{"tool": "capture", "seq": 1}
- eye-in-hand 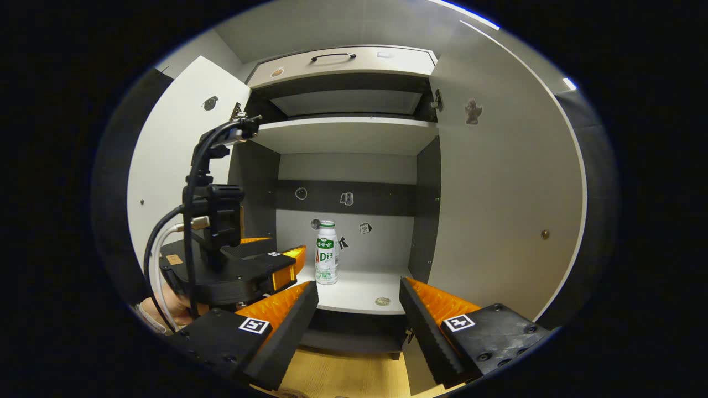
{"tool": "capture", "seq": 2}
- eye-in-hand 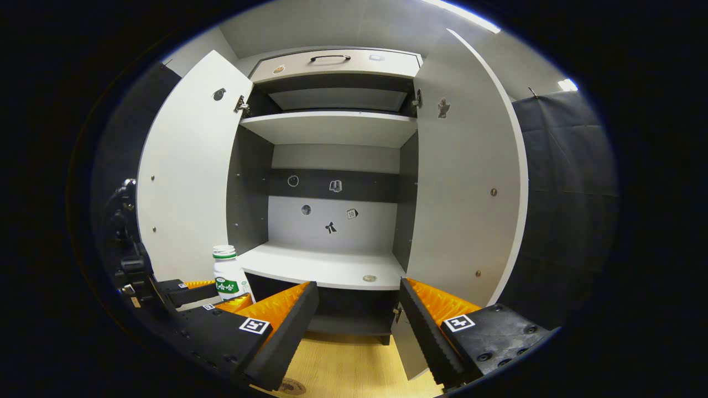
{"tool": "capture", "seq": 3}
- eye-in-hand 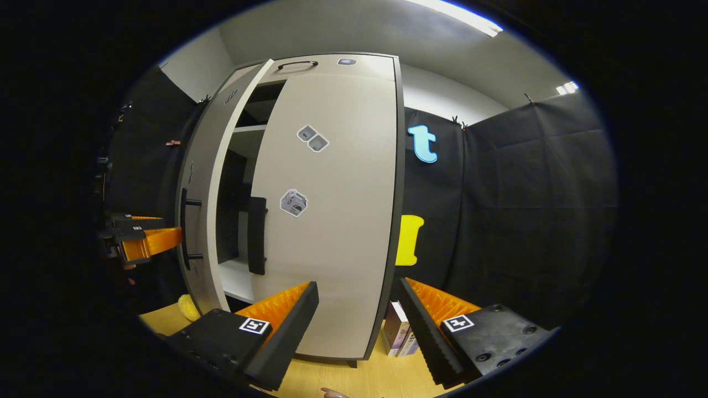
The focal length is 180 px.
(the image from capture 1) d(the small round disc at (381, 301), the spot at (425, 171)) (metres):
0.399
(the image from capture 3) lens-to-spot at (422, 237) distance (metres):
0.976
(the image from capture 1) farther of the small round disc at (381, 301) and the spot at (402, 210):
spot at (402, 210)
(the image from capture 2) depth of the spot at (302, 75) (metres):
0.355
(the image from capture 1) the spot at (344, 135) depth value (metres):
0.414
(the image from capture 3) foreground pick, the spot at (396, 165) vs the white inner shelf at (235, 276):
spot at (396, 165)
